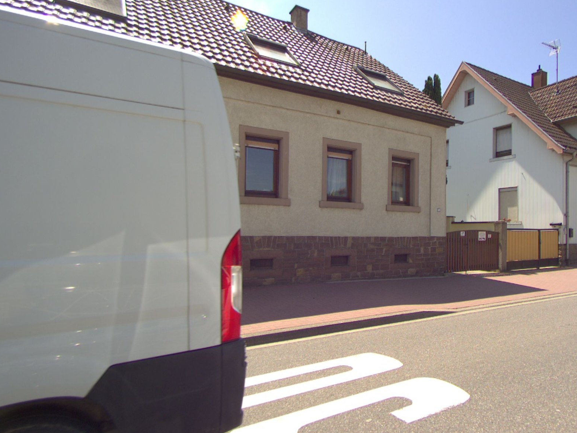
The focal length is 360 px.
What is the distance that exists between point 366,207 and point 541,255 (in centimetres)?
939

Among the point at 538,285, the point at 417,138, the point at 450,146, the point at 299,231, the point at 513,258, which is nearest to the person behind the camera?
the point at 299,231

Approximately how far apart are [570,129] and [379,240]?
12993 millimetres

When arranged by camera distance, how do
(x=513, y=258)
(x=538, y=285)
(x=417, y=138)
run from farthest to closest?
(x=513, y=258) → (x=417, y=138) → (x=538, y=285)

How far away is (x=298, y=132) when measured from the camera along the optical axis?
90.7 inches

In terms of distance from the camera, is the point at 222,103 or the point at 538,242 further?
the point at 538,242

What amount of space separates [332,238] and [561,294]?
5561 millimetres

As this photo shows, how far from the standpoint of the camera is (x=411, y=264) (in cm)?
1059

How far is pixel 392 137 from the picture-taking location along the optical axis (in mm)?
10303

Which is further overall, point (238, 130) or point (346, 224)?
point (346, 224)

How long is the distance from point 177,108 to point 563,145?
1737cm

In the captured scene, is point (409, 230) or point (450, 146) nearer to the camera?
point (409, 230)

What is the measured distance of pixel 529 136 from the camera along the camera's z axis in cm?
1574

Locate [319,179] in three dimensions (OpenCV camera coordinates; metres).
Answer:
(0.80, -0.90, 9.16)

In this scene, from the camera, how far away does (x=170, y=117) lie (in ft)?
6.37

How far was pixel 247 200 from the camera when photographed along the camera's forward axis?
6.84 ft

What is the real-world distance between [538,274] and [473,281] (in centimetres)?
338

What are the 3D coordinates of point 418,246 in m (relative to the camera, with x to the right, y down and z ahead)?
(3.94, 0.86, 10.77)

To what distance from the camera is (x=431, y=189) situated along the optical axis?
11.0m

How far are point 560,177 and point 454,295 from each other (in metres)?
10.9

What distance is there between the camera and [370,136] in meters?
9.92

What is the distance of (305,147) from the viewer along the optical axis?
2237 millimetres

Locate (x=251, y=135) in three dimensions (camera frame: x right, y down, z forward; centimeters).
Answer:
(-21, -45, 213)
